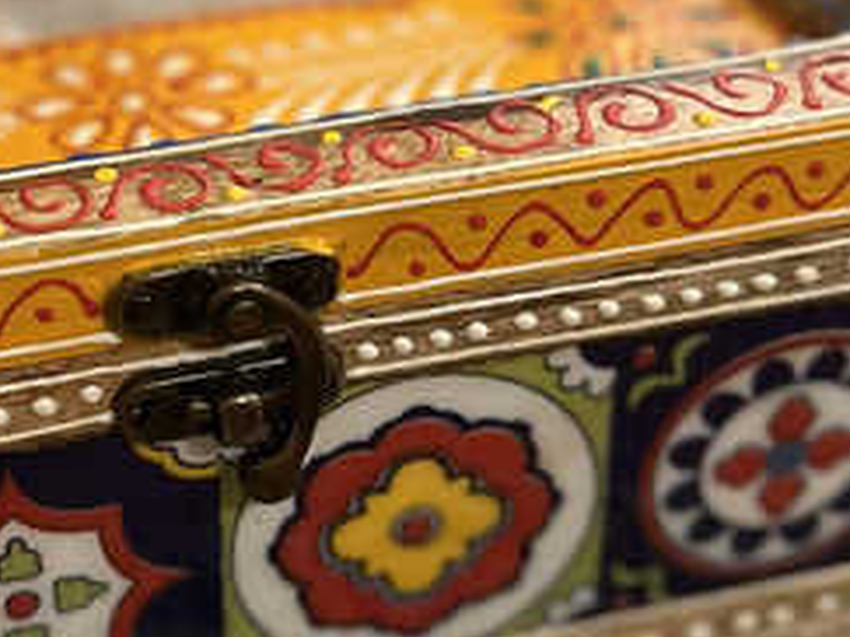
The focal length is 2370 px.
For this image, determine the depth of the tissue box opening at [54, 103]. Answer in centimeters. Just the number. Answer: 32.8
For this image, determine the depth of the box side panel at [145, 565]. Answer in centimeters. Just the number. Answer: 31.5
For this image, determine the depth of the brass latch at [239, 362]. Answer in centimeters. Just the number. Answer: 30.3
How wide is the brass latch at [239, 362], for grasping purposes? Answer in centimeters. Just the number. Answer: 2.8
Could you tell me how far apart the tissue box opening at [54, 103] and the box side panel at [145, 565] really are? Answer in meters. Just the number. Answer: 0.063
